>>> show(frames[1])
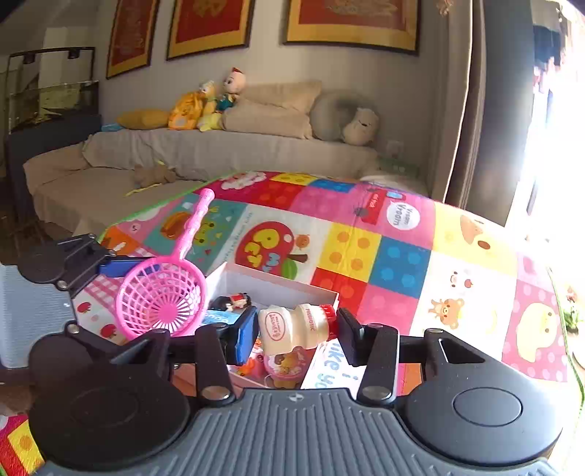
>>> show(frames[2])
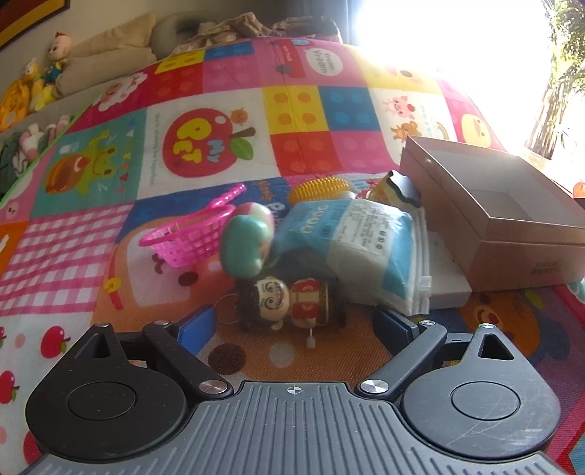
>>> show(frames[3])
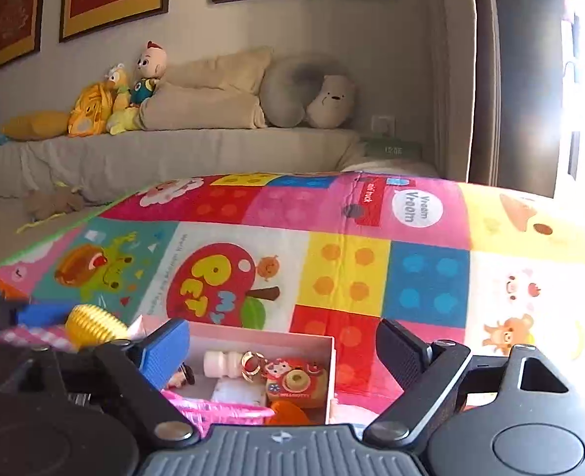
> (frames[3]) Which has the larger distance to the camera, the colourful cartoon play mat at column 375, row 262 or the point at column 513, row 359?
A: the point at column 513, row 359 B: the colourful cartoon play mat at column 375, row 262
B
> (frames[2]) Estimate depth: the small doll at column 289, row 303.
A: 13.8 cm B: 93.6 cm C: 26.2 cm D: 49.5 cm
A
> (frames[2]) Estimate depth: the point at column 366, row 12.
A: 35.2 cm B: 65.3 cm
B
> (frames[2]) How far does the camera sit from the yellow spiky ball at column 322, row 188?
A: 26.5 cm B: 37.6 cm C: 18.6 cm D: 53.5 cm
A
